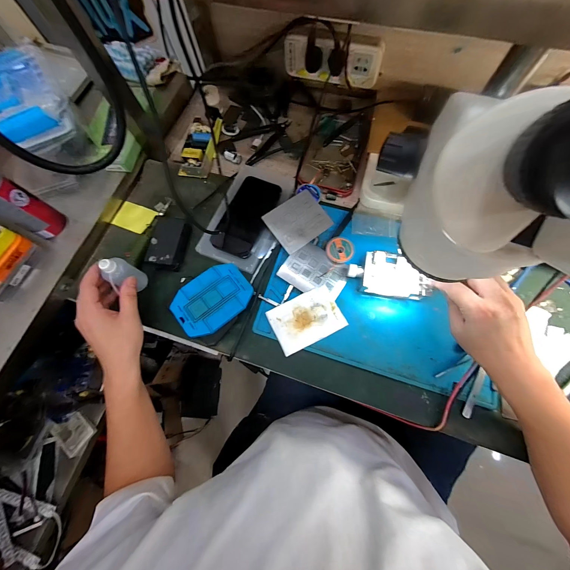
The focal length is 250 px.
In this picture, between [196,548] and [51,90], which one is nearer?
[196,548]

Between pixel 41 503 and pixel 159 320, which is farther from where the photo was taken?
pixel 41 503

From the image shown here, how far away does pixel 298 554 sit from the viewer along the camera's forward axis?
19.2 centimetres

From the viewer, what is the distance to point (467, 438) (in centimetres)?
32.1

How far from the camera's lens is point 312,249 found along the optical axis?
41.1 cm

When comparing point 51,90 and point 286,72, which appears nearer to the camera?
point 51,90

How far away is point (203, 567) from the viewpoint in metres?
0.183

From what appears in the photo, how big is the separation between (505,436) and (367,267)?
27.7 cm

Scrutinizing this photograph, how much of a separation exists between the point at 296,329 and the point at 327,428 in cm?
17.6

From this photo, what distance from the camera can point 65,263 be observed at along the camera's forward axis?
1.314 ft

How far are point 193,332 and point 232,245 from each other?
0.156 m

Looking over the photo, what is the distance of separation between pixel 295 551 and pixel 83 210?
55.0cm

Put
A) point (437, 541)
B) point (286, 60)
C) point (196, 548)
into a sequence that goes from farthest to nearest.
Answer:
point (286, 60), point (437, 541), point (196, 548)

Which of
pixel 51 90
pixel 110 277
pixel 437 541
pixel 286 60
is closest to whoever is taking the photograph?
pixel 437 541

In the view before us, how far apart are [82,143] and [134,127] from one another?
9.5cm

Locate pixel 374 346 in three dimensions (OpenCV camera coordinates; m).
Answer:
(0.132, 0.091, 0.369)

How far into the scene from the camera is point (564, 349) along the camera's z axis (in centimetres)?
34.5

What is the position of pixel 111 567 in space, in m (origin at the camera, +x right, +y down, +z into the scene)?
(-0.134, 0.218, 0.192)

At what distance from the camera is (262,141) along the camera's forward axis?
495mm

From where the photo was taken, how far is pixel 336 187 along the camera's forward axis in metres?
0.454

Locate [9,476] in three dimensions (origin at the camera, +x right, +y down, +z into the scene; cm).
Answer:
(-58.9, 40.9, 53.2)

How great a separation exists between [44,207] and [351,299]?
0.496 metres

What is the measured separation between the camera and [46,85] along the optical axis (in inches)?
15.56
